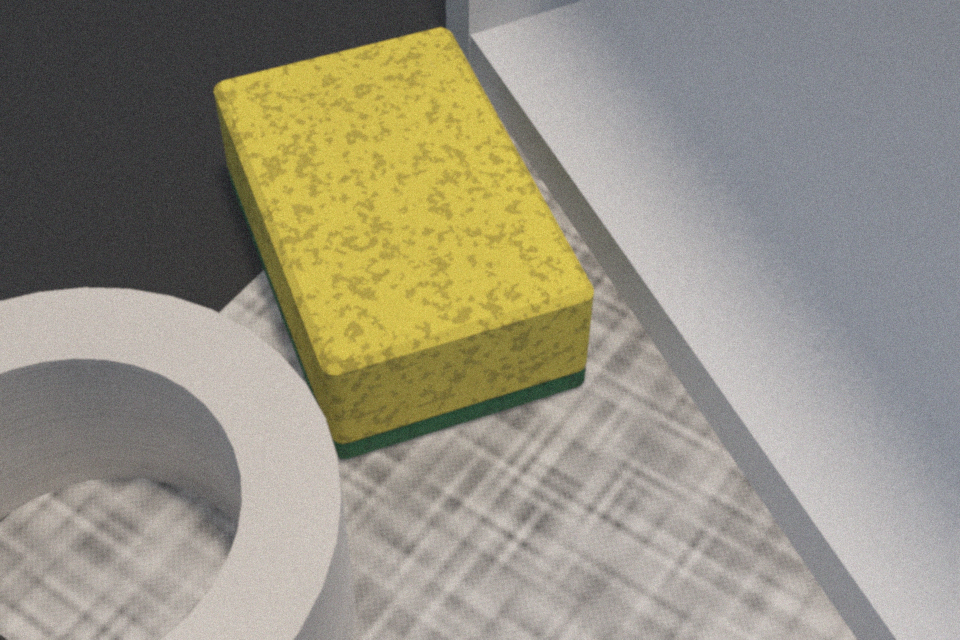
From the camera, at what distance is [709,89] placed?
41.5 centimetres

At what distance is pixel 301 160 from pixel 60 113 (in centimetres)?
10.4

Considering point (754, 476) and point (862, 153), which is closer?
point (754, 476)

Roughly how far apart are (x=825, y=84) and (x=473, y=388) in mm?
146

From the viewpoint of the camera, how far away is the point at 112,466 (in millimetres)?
349

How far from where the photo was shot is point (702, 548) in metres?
0.342

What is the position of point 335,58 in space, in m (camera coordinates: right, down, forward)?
(-0.039, -0.070, 0.391)

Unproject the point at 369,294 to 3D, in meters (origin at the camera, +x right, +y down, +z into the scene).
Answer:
(-0.026, -0.006, 0.340)

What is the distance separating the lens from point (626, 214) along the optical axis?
0.385m

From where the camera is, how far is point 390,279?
0.343 m

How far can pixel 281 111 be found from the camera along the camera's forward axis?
37.8 cm

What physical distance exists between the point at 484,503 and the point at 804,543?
75 millimetres

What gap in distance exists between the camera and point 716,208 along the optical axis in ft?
1.269

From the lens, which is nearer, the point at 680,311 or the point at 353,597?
the point at 353,597

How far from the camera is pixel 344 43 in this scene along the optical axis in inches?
17.77

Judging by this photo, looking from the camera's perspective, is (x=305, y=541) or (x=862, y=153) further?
(x=862, y=153)

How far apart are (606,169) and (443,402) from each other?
0.283 ft
